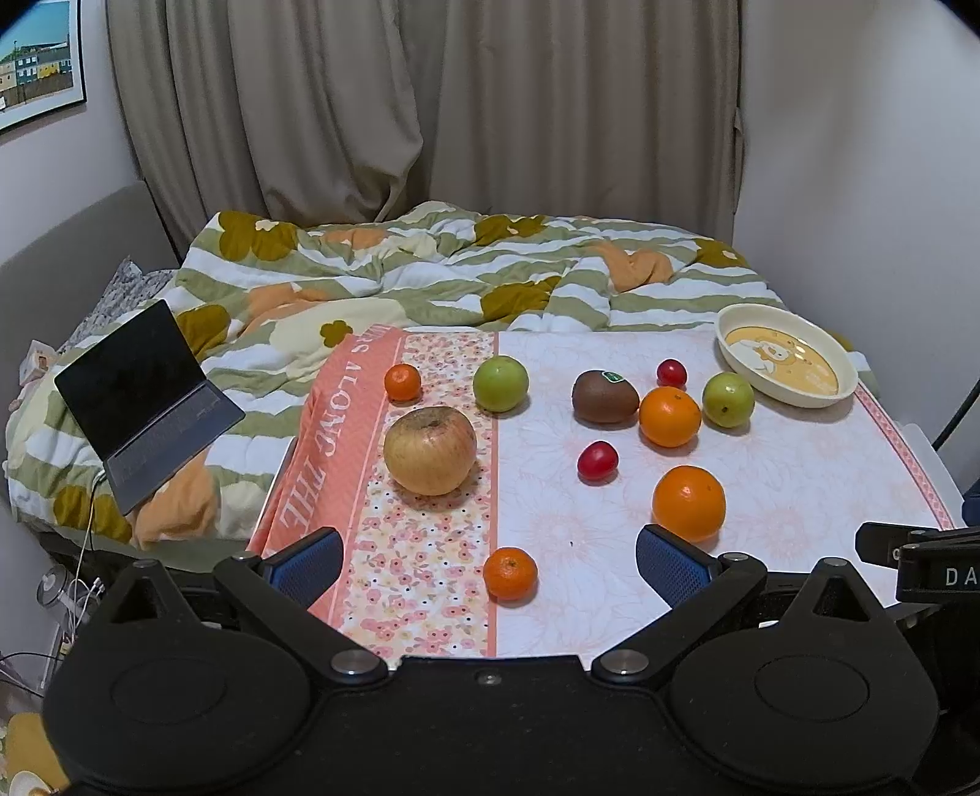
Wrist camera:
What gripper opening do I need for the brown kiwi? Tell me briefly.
6.2 cm, roughly.
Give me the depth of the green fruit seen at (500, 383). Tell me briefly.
41.1 cm, roughly.
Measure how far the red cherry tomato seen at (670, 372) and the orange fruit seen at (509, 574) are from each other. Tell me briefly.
~27.6 cm
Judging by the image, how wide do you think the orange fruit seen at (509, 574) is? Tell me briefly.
I'd estimate 3.5 cm.
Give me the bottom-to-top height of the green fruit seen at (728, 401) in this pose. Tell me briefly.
I'd say 4.5 cm.
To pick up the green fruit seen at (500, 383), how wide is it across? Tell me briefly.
Somewhere near 5.4 cm.
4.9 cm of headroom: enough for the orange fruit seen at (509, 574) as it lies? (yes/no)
Yes.
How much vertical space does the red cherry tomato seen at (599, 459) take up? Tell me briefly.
It stands 2.2 cm high.
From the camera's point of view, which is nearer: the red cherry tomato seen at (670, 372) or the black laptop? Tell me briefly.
The red cherry tomato is the nearer one.
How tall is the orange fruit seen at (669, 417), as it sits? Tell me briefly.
I'd say 4.2 cm.
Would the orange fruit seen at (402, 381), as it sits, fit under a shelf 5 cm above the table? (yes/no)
Yes.
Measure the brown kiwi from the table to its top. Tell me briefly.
It's 3.9 cm tall.
